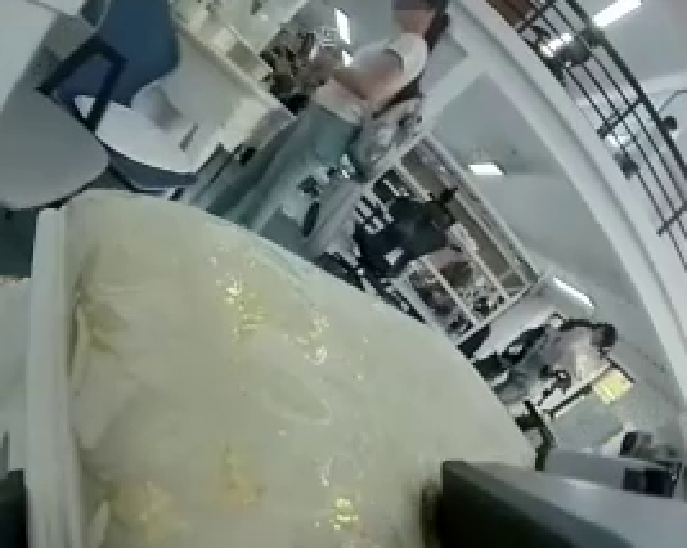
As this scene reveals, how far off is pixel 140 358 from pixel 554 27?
17.639ft

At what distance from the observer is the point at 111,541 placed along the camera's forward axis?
63 millimetres

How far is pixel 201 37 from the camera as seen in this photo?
117.3cm

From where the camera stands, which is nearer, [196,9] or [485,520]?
[485,520]

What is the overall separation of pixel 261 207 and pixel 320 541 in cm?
168.7

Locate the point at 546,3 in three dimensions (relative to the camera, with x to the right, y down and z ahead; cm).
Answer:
(241.2, -295.8, 381.3)

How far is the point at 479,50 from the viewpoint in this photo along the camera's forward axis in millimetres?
3823

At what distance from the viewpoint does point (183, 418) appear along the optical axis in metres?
0.089

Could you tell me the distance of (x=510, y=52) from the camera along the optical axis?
3.775 metres

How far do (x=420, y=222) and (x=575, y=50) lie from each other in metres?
2.974

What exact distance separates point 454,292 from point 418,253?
1124 mm

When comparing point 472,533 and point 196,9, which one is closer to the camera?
point 472,533

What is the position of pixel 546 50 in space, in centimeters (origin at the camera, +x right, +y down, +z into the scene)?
(239.1, -247.3, 401.3)

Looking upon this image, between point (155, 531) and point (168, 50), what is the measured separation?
4.732 feet

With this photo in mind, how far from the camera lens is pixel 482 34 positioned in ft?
12.406

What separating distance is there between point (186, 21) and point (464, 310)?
3.966 meters

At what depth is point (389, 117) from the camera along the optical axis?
1.504 meters

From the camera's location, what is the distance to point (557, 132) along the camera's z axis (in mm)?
3975

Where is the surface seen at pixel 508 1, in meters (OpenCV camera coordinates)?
(1.971, -2.990, 3.862)

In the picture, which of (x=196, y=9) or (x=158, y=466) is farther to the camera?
(x=196, y=9)

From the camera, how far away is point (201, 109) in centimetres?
123.8
